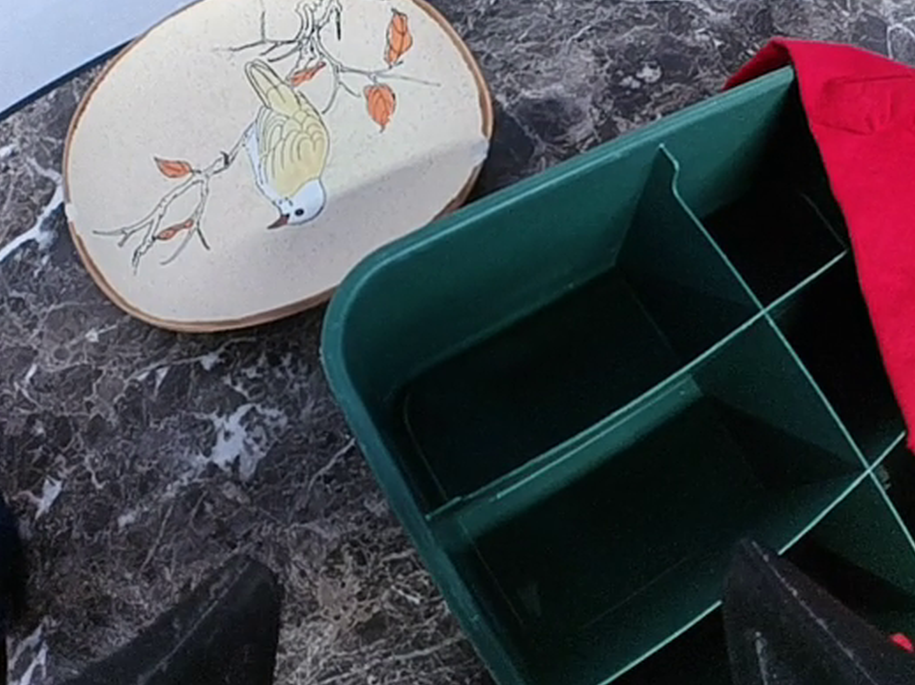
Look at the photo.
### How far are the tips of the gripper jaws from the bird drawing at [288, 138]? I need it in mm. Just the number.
219

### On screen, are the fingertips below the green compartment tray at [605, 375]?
Yep

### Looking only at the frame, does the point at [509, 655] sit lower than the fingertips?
Yep

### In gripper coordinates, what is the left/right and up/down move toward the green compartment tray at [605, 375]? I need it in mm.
43 right and 45 down

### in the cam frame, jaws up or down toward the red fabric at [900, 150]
up

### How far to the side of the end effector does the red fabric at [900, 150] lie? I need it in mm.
149 right

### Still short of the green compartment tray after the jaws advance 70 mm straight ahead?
Yep

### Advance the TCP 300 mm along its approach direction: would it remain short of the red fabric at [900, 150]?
Nope

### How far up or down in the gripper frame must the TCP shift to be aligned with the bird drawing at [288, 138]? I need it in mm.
33 up

